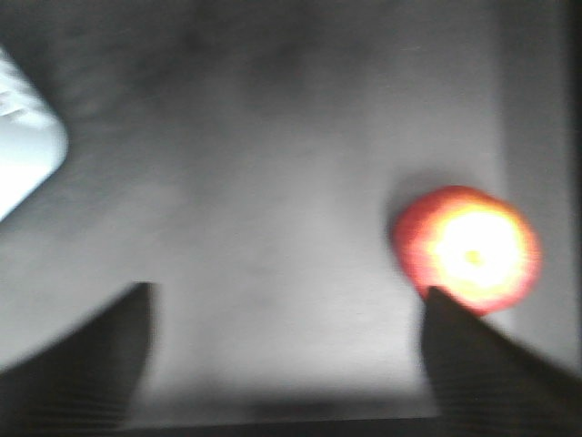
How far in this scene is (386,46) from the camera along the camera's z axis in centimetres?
32.3

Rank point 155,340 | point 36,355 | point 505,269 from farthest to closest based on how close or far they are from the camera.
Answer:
point 505,269 > point 155,340 > point 36,355

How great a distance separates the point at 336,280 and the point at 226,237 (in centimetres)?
8.8

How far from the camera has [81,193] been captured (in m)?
0.352

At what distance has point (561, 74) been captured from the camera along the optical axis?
310 mm

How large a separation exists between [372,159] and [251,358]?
17.3 cm

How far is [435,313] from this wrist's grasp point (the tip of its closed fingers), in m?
0.037

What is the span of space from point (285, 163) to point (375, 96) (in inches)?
3.18

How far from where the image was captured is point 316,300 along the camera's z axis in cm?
33.4

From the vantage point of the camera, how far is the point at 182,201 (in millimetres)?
343

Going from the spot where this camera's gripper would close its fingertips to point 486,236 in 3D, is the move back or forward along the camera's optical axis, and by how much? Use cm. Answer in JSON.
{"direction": "forward", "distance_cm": 13.2}

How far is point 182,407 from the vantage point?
0.346 metres

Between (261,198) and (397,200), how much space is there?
10.0cm

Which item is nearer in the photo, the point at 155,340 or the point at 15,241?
the point at 155,340

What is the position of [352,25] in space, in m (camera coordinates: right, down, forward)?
(0.043, -0.130, 0.326)

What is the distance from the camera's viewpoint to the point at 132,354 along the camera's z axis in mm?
97

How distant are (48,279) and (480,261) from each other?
315mm

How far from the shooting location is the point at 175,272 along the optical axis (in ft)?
1.134

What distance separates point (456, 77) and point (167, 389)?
0.313 metres

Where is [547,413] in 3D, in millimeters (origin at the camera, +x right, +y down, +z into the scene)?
(37, 30, 66)

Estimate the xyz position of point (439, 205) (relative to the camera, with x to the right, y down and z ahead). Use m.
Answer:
(0.084, 0.000, 0.259)

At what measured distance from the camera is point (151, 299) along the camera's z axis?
0.105 m

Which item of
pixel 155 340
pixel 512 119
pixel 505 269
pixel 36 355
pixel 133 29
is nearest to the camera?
pixel 36 355

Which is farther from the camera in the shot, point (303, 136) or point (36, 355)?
point (303, 136)

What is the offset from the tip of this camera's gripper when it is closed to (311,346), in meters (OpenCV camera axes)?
(0.014, 0.074, 0.216)

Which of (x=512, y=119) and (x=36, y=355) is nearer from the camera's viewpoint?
(x=36, y=355)

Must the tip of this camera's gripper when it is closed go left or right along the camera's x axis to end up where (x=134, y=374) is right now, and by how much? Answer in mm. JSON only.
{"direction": "left", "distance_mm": 35}
